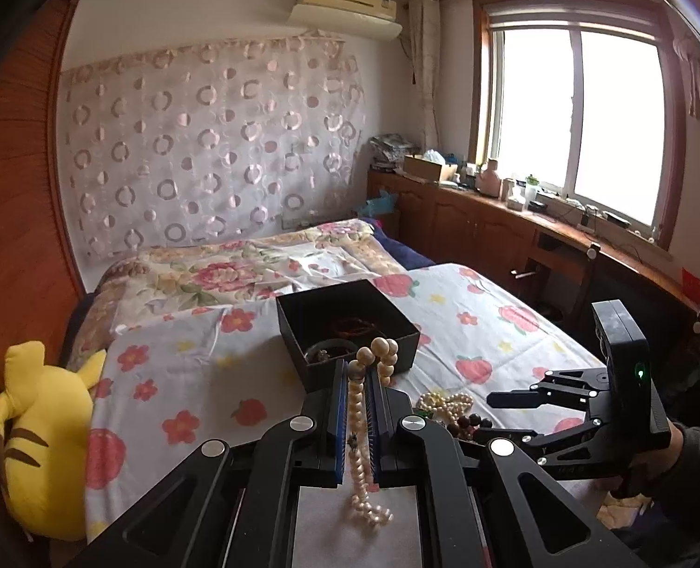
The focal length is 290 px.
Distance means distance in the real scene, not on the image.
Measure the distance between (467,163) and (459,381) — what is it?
1977 mm

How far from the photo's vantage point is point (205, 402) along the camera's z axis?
0.854 ft

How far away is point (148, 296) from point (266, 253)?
55.5 centimetres

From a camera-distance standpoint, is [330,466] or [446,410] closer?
[330,466]

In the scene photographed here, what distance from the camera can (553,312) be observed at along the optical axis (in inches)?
53.09

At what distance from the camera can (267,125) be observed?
1739mm

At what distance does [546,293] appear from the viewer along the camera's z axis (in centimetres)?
146.3

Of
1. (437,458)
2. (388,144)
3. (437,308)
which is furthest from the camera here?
(388,144)

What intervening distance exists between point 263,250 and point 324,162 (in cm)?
111.0

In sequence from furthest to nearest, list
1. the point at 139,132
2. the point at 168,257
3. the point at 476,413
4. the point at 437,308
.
1. the point at 139,132
2. the point at 168,257
3. the point at 437,308
4. the point at 476,413

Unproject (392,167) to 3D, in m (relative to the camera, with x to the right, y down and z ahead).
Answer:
(0.326, -0.921, 2.106)

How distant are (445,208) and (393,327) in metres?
1.54

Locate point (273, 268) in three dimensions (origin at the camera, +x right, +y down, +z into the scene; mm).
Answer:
(-310, -63, 1125)

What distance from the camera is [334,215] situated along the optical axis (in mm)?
2270

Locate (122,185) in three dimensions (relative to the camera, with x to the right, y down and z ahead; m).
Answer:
(-1.533, -0.685, 1.393)

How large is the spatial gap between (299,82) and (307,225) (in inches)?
44.75

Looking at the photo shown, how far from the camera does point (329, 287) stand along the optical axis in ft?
1.21

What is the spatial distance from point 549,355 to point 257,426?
396mm

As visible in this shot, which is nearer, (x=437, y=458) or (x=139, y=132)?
(x=437, y=458)

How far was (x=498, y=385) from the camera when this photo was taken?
0.29 metres

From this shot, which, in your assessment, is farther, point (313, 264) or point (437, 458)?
point (313, 264)

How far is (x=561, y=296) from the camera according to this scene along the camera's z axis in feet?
4.48

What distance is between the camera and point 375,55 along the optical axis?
1.78 m
